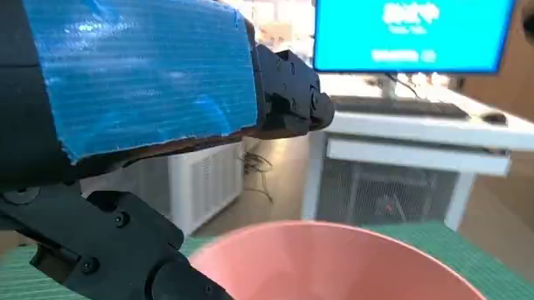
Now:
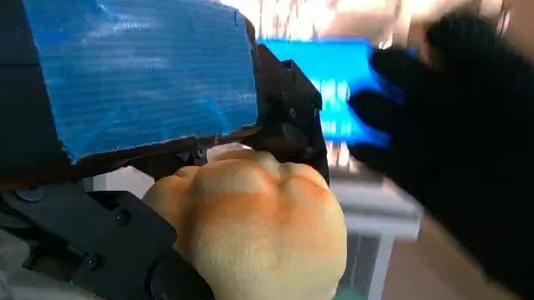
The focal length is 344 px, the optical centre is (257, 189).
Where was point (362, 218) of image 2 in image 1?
[441, 154]
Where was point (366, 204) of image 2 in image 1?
[447, 139]
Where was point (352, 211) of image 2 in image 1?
[431, 146]
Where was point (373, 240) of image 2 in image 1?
[451, 178]
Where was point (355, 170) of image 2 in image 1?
[434, 103]
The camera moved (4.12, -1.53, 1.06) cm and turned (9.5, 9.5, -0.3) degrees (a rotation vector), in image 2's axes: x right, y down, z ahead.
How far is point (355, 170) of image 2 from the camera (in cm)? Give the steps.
In image 1: (434, 103)
Lens distortion: small
With the camera's turn undone = (434, 103) rotated by (-9.5, -9.5, 0.3) degrees = (364, 166)
Parallax in x = 364 - 355 = 9 px, too small to triangulate
Depth by eye ≈ 133.3 cm
